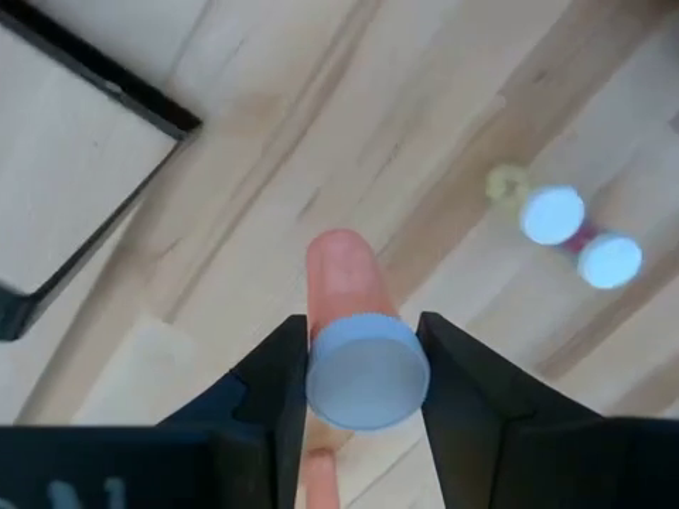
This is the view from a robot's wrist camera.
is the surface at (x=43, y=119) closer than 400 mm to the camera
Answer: Yes.
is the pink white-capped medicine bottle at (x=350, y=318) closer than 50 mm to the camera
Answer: No.
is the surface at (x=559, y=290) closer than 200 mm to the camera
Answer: No.
